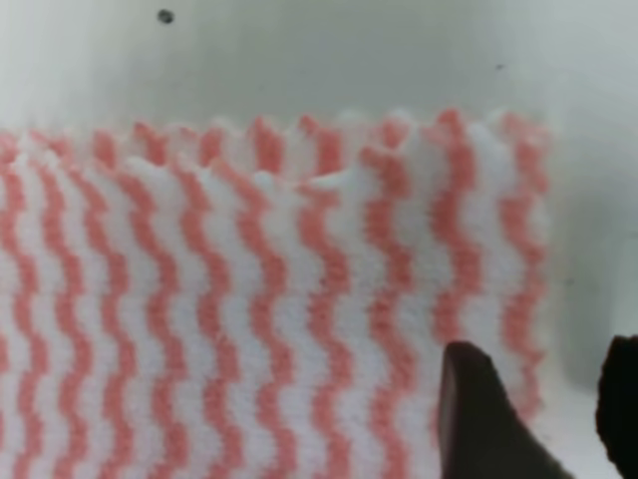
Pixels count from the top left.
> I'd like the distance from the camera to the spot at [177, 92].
15.5 cm
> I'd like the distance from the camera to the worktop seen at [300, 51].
14.4 cm
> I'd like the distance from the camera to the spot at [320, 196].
13.5 cm
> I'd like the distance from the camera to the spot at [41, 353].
16.6 cm
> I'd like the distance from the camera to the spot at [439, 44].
13.6 cm
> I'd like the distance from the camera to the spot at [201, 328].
15.0 cm
